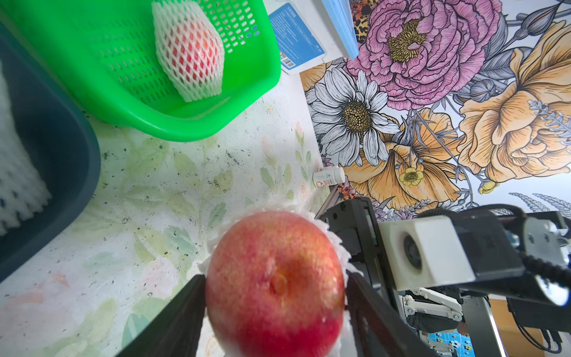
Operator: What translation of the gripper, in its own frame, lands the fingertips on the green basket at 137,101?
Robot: Left 8.5 cm, up 7.0 cm and forward 6.3 cm.
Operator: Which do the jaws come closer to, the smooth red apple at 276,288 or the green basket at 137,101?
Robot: The smooth red apple.
